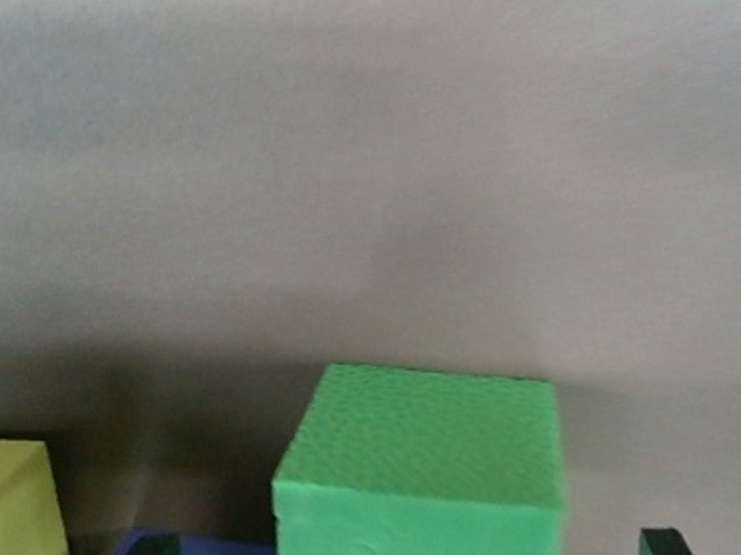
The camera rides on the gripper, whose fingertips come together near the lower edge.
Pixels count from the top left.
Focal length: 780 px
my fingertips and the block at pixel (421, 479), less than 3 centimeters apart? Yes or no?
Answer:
yes
